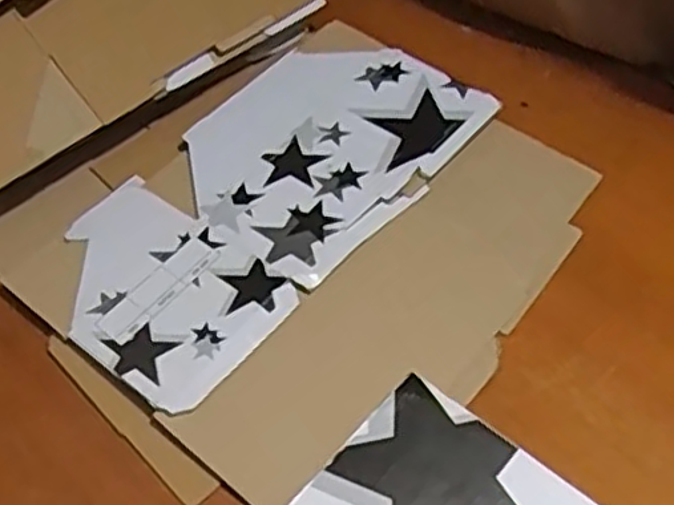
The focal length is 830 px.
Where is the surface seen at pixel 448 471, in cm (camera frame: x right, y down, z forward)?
(6.4, 12.6, 47.9)

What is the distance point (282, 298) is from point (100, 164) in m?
0.24

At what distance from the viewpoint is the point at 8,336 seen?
630mm

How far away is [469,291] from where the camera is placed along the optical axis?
0.67 m

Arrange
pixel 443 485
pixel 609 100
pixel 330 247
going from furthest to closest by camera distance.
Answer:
pixel 609 100, pixel 330 247, pixel 443 485

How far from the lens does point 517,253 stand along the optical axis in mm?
708

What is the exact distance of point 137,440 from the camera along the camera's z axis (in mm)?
587

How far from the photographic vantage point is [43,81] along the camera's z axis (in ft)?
2.34

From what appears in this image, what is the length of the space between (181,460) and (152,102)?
0.34 metres

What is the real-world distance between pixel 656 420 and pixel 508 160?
25.9cm

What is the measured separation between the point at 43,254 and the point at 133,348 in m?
0.13

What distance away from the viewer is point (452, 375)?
0.64m

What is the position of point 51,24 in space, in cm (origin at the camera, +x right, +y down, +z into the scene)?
(-25.2, -20.1, 72.6)

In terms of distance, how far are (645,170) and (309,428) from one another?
405 mm

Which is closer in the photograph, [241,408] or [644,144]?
[241,408]

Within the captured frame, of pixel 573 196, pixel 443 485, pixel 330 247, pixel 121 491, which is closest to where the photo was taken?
pixel 443 485

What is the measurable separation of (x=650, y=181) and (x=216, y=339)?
426mm

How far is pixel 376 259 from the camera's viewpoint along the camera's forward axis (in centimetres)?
67.4

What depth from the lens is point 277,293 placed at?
0.65m

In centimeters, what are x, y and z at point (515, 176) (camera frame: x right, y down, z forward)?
(15.6, -6.7, 75.2)

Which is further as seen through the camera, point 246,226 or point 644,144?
point 644,144

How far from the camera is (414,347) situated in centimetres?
64.3
